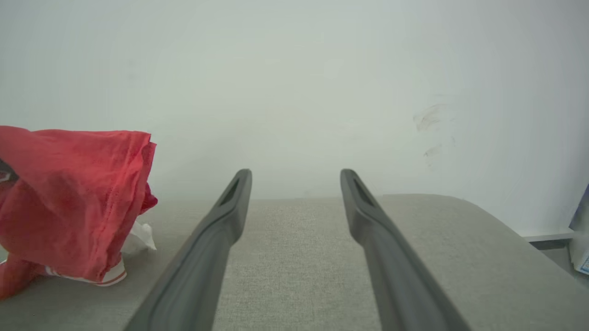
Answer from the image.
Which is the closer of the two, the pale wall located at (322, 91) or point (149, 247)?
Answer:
point (149, 247)
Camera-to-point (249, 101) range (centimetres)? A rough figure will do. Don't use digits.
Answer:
fifty-six centimetres
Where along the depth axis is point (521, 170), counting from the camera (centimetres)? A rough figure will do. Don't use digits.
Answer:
sixty centimetres
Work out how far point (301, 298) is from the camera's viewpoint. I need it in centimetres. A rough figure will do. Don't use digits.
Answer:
twenty-four centimetres
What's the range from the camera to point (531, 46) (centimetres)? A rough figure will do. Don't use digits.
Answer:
forty-nine centimetres
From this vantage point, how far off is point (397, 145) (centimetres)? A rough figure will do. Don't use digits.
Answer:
fifty-nine centimetres
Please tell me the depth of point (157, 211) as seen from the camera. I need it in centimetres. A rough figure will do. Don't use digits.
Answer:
forty-two centimetres
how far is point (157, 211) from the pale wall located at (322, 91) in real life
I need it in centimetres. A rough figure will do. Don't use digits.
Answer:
forty-four centimetres
